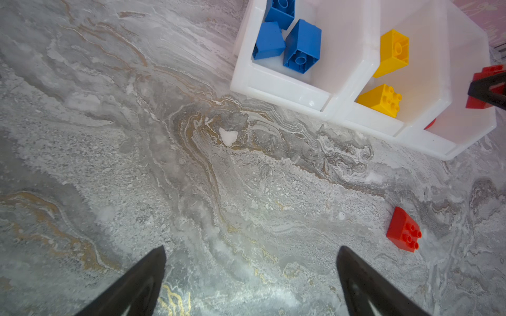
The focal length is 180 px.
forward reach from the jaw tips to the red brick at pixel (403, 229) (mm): 113
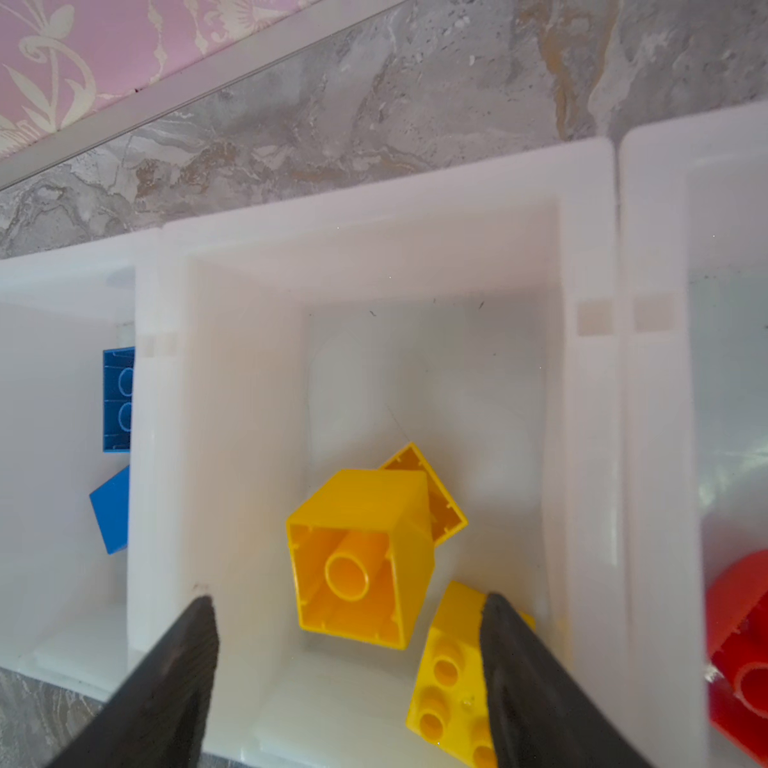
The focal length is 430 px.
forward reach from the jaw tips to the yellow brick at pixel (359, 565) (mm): 20
